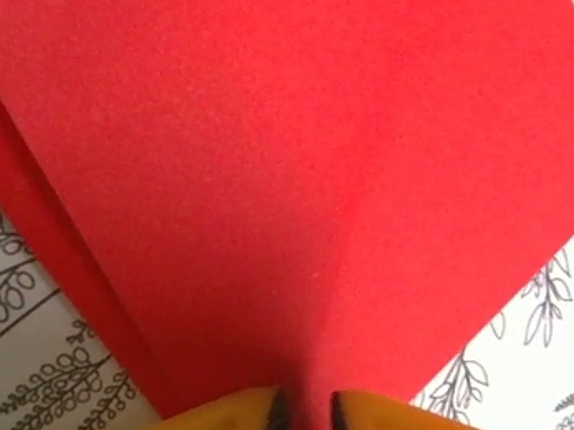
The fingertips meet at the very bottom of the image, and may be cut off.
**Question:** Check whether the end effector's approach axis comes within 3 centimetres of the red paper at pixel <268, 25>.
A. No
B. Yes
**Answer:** A.

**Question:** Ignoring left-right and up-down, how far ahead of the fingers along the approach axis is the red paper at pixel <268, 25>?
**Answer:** 0.7 inches

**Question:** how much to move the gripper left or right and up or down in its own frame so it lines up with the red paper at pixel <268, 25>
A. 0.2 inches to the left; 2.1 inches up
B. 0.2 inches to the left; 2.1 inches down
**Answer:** A.

